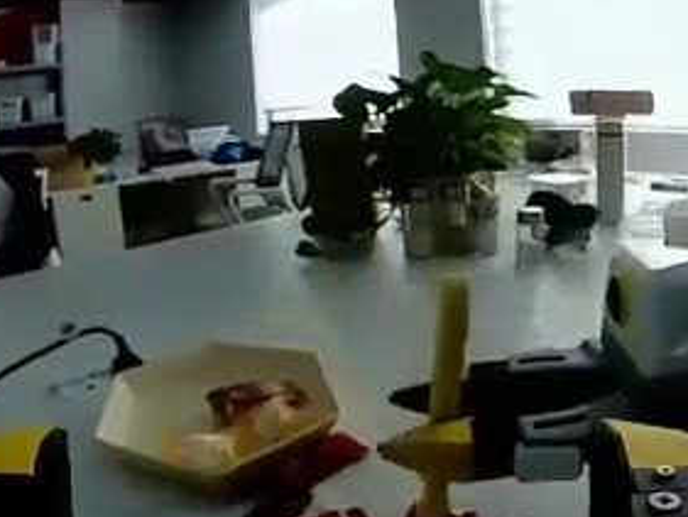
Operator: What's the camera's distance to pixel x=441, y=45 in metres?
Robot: 2.63m
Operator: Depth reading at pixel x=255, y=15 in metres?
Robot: 3.94m
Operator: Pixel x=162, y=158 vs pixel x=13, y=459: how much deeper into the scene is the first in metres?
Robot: 3.08m
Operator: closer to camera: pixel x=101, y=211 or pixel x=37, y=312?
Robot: pixel x=37, y=312
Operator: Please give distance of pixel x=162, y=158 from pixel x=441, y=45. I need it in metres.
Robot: 1.88m
